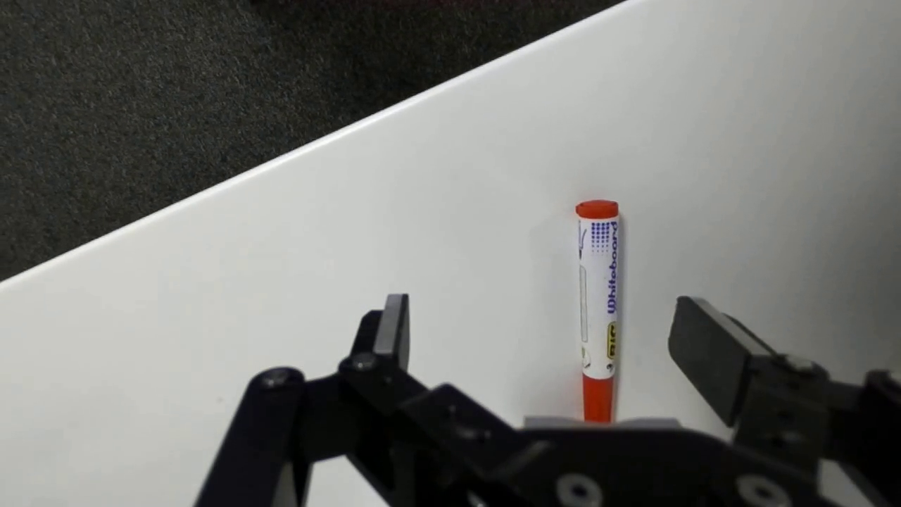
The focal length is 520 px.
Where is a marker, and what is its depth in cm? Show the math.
Position in the image: (599, 212)
Endpoints: (580, 312), (617, 310)
Apparent size = √((617 - 580)² + (312 - 310)²) = 37 px
True size ≈ 1.9 cm
Distance = focal length × true size / apparent size = 520 × 1.9 / 37 = 26.7 cm
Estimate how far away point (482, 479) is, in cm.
8.0
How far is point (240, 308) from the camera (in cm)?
27.8
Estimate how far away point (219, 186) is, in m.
0.26
